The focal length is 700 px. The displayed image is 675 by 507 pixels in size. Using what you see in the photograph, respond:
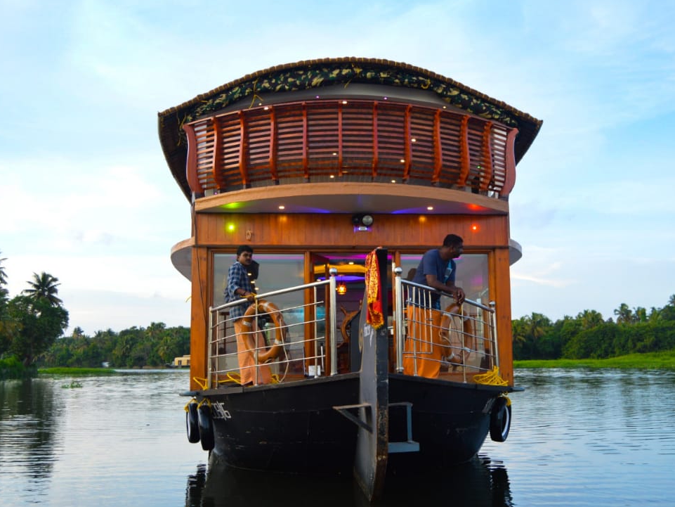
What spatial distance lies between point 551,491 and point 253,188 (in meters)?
4.74

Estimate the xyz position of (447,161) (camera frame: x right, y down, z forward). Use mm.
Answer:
(1426, -1190, 9003)

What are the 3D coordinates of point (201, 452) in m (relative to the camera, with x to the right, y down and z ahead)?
(-2.08, 3.03, 10.61)

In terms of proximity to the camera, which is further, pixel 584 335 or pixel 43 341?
pixel 584 335

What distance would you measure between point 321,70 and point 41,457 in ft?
22.0

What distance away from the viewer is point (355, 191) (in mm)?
8107

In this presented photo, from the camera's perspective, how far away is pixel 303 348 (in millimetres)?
8665

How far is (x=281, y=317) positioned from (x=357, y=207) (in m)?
2.00

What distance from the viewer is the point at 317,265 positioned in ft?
29.7

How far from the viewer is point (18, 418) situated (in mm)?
16911

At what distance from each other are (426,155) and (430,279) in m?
2.34

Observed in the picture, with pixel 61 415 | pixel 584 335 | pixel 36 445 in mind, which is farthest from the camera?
pixel 584 335

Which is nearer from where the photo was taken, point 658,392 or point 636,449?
point 636,449

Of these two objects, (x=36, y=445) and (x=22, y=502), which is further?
(x=36, y=445)

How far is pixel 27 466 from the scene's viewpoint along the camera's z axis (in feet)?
29.7

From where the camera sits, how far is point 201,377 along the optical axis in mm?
8629

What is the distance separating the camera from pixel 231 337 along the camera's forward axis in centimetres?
761

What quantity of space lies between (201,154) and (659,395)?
18662 millimetres

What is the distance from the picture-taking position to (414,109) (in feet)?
28.7

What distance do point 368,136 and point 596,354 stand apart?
239 feet

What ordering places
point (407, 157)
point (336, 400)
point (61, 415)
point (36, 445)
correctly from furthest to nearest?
point (61, 415) > point (36, 445) > point (407, 157) > point (336, 400)

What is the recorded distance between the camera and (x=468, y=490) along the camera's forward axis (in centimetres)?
709

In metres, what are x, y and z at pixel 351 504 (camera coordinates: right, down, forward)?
(0.13, 2.24, 6.21)
